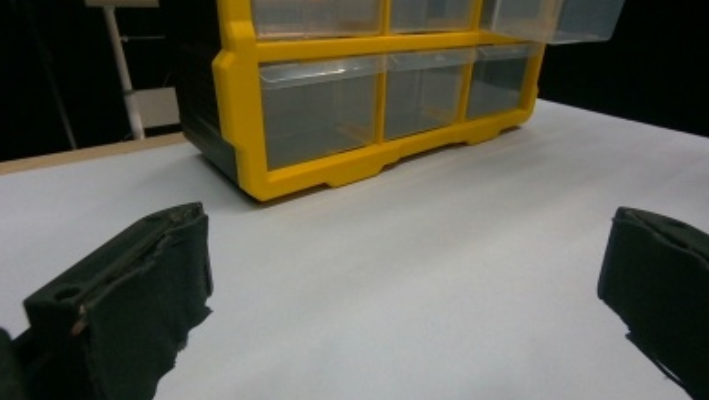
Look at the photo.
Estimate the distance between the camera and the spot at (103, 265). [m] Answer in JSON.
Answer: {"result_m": 0.069}
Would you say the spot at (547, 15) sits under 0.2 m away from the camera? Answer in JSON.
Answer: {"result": false}
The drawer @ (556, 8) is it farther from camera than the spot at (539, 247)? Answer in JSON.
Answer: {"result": true}
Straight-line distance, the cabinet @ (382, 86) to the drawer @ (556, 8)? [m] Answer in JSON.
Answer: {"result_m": 0.175}
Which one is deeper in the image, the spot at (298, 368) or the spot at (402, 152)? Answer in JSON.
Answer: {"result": "spot at (402, 152)"}
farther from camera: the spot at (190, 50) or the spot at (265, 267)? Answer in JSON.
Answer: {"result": "spot at (190, 50)"}
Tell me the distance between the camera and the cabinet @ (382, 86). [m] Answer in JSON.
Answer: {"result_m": 0.347}
